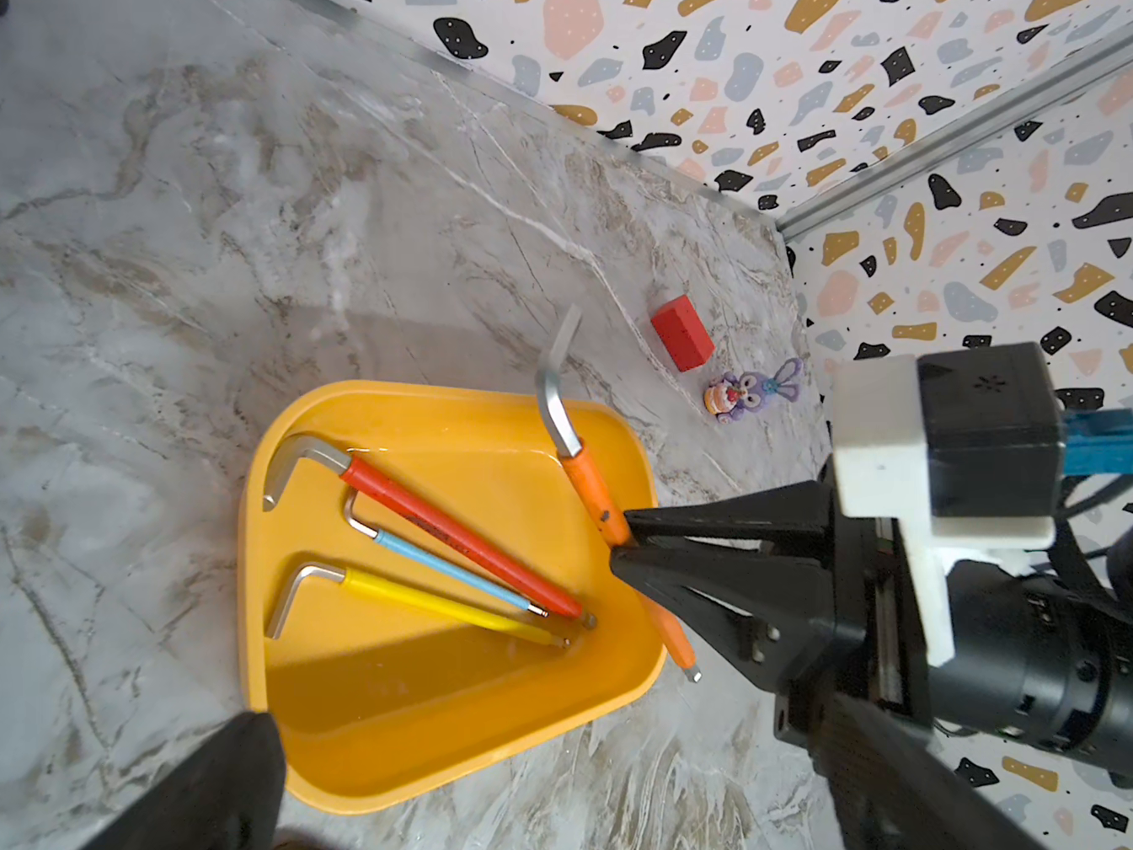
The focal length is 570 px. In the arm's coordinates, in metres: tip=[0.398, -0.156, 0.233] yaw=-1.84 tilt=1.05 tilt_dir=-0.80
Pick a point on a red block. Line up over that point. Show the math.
Red block: at (678, 324)
Where the gripper would land: (227, 685)
Offset right in the picture ≈ 0.309 m
Offset up in the picture ≈ 0.267 m
Picture right, in the arm's axes = (cos(yaw), sin(yaw)) = (cos(-1.84), sin(-1.84)) = (-0.266, -0.964)
Picture up, in the arm's axes = (-sin(yaw), cos(yaw)) = (0.964, -0.266)
Move = offset right × picture right + offset up × picture up = 0.309 × (-0.266, -0.964) + 0.267 × (0.964, -0.266) = (0.175, -0.369) m
Target = tip + move = (0.398, -0.156) + (0.175, -0.369) = (0.573, -0.525) m
Length of the move = √(0.175² + (-0.369)²) = 0.408 m
Lined up before moving (within 0.02 m)? 0.408 ≥ 0.02, so no
